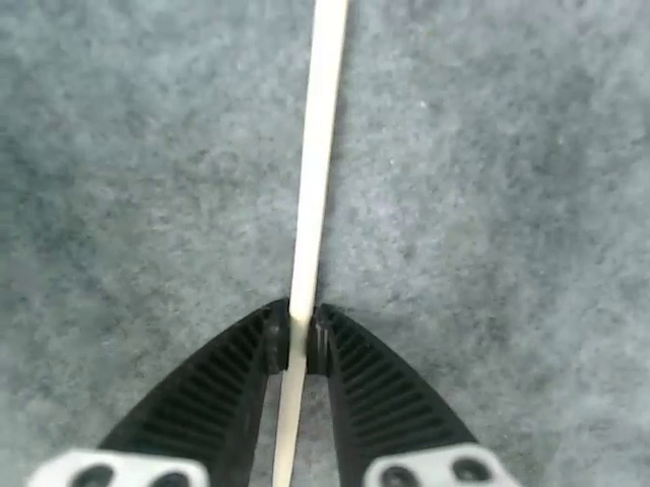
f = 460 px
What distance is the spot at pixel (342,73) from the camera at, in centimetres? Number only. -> 10.9
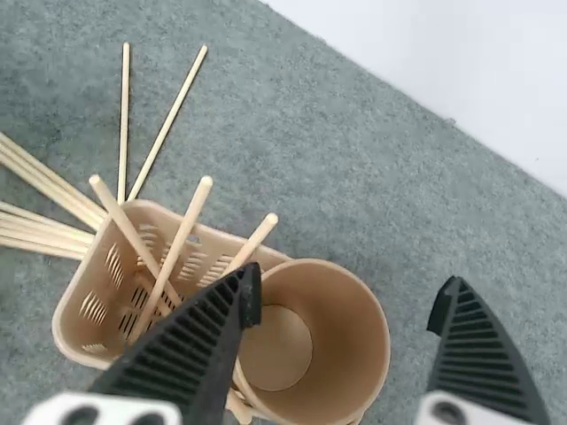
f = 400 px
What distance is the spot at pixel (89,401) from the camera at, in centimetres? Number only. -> 7.4
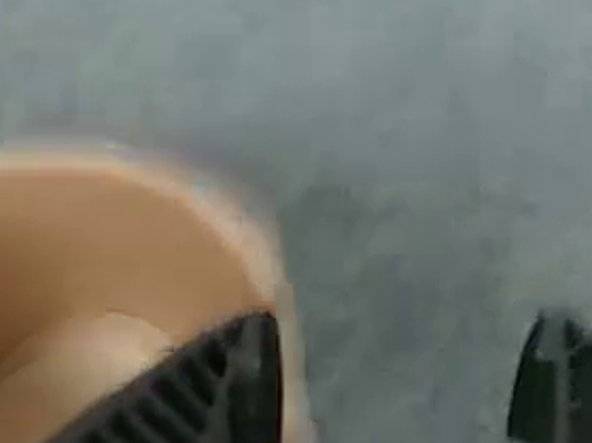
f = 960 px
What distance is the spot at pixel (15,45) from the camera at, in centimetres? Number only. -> 36.4
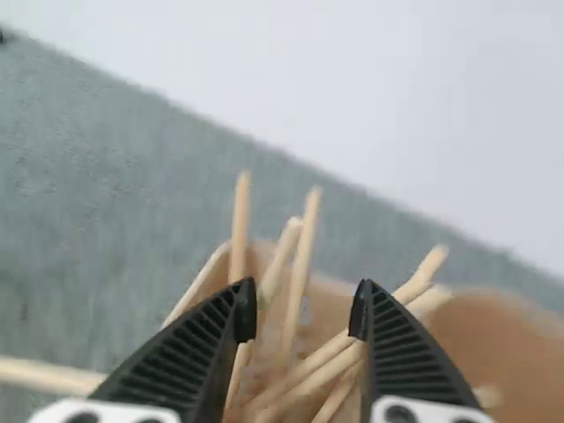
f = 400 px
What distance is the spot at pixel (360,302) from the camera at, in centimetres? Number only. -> 11.4
